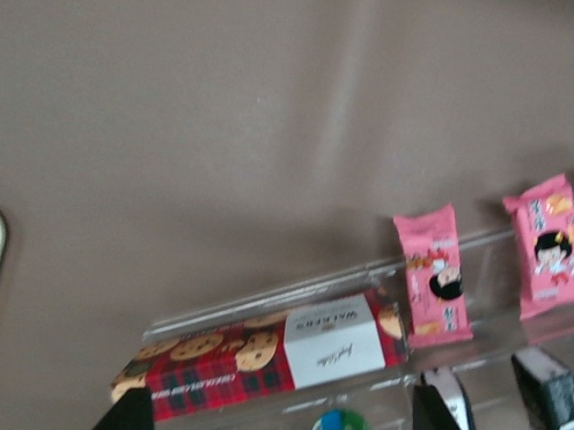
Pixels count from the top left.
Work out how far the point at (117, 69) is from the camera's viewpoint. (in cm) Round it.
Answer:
46
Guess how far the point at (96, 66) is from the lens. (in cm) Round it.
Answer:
46
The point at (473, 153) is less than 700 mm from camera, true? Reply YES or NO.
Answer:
YES
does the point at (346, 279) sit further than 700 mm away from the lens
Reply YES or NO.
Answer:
NO
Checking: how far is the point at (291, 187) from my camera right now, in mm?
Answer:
453
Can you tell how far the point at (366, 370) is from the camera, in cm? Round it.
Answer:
34
